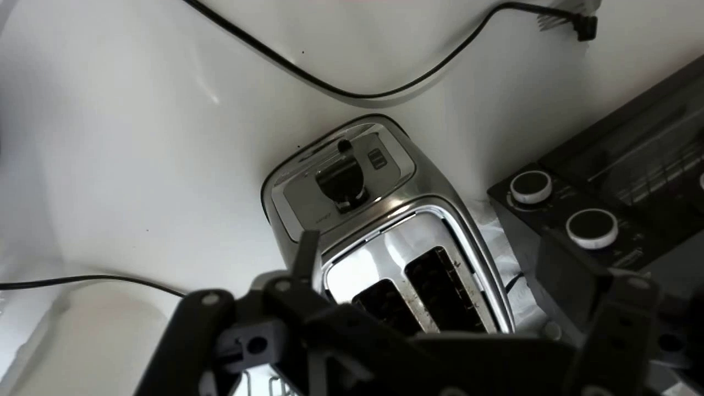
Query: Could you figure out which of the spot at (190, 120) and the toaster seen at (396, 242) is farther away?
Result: the spot at (190, 120)
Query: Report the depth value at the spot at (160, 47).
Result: 368 millimeters
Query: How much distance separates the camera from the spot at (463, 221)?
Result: 307 millimeters
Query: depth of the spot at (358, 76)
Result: 423 millimeters
